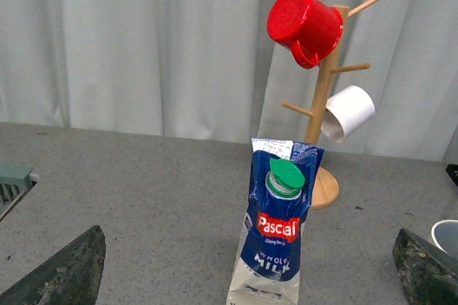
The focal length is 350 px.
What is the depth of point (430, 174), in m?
0.67
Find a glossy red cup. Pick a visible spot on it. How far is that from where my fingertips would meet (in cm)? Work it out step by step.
Where the fingertips would meet: at (249, 238), depth ~ 10.2 cm
Glossy red cup: at (304, 26), depth ~ 39.6 cm
Forward = object depth - fingertip depth = 39.6 - 10.2 = 29.4 cm
Right of the fingertips ~ 9.2 cm
Down from the fingertips ~ -19.0 cm
Straight-line distance = sqrt(forward**2 + right**2 + down**2) = sqrt(29.4**2 + 9.2**2 + (-19.0)**2) = 36.2 cm
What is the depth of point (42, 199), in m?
0.54
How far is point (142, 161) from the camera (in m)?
0.65
